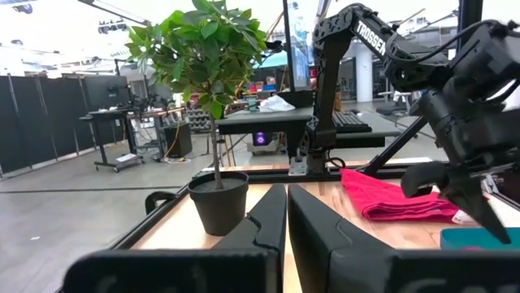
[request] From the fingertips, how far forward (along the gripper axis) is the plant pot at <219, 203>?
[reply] 33.0cm
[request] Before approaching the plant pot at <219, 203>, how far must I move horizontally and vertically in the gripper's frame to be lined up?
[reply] left by 9.1cm, down by 20.8cm
